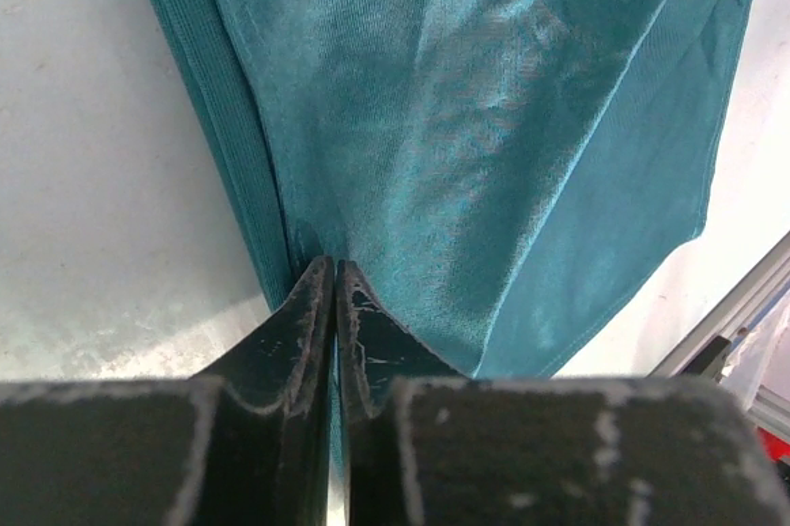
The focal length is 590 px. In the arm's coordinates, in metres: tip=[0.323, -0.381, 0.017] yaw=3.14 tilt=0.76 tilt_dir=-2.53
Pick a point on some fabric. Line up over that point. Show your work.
Fabric: pixel (453, 37)
Where the gripper would land: (320, 263)
Gap right in the picture ≈ 0.043 m
Gap up in the picture ≈ 0.053 m
Picture right, in the arm's axes = (cos(yaw), sin(yaw)) = (cos(3.14), sin(3.14)) = (-1.000, 0.002)
Picture up, in the arm's axes = (-sin(yaw), cos(yaw)) = (-0.002, -1.000)
Move = gap right × picture right + gap up × picture up = 0.043 × (-1.000, 0.002) + 0.053 × (-0.002, -1.000) = (-0.043, -0.053) m
Goal = tip + move = (0.323, -0.381) + (-0.043, -0.053) = (0.280, -0.434) m
Length of the move = √((-0.043)² + (-0.053)²) = 0.068 m
Lined up before the move (within 0.02 m)? 0.068 ≥ 0.02, so no
